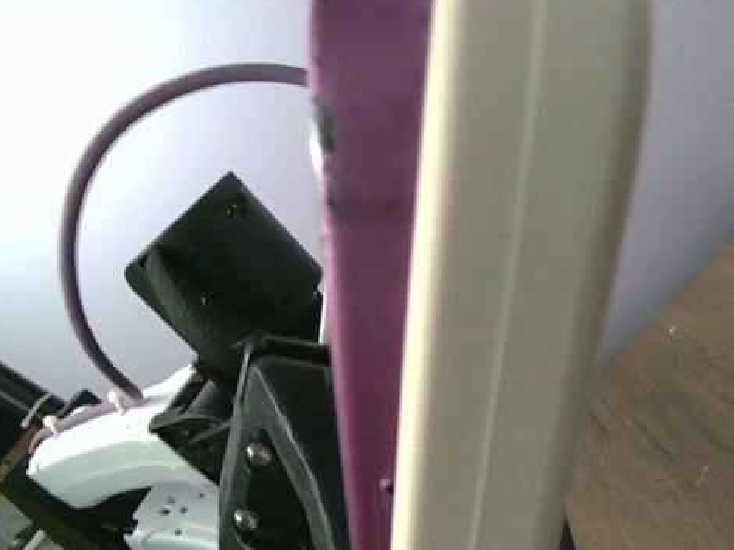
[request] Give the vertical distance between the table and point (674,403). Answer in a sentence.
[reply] It's 0.000 m up.
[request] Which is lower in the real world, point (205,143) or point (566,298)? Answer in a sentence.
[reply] Point (566,298) is lower.
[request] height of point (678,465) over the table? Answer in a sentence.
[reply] It's 0.000 m up.
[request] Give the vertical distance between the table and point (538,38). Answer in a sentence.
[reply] It's 0.331 m up.
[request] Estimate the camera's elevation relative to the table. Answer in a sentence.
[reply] The camera is at 0.335 m.
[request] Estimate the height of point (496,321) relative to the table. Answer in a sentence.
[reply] It's 0.321 m up.
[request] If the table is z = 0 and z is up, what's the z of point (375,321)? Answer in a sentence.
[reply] It's 0.325 m up.
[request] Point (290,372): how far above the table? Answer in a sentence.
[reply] Its height is 0.314 m.
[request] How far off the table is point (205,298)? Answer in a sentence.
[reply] It's 0.348 m up.
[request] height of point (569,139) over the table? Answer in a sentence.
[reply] It's 0.326 m up.
